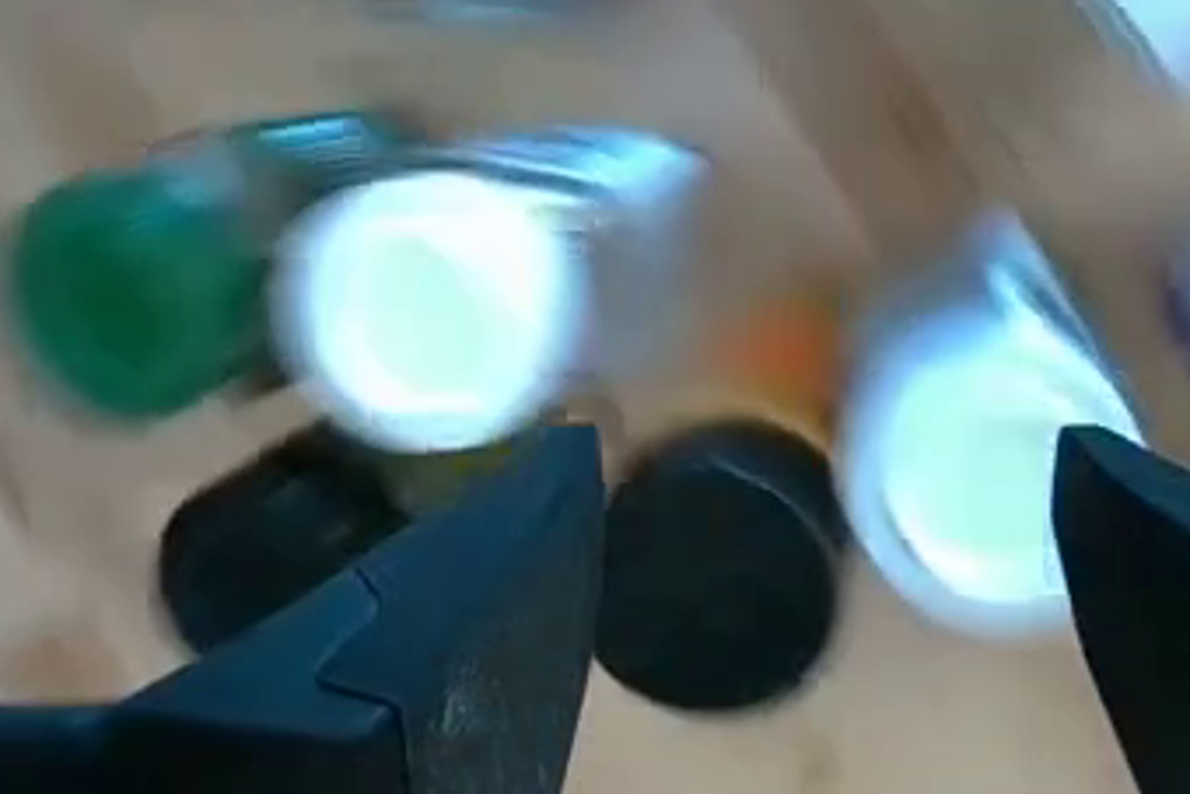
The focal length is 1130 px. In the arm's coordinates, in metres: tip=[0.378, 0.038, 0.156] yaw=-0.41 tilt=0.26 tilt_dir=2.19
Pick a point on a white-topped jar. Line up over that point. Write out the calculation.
White-topped jar: at (971, 456)
Where the gripper would land: (925, 195)
Error right in the image ~ 0.014 m
Error up in the image ~ -0.021 m
Image right, in the arm's axes = (cos(yaw), sin(yaw)) = (cos(-0.41), sin(-0.41)) = (0.917, -0.399)
Image up, in the arm's axes = (-sin(yaw), cos(yaw)) = (0.399, 0.917)
Move = error right * image right + error up * image up = 0.014 * (0.917, -0.399) + (-0.021) * (0.399, 0.917) = (0.004, -0.025) m
New position = tip + move = (0.378, 0.038) + (0.004, -0.025) = (0.382, 0.013) m
Distance to move = sqrt(0.004**2 + (-0.025)**2) = 0.025 m
Lined up already (within 0.02 m)? 0.025 >= 0.02, so no
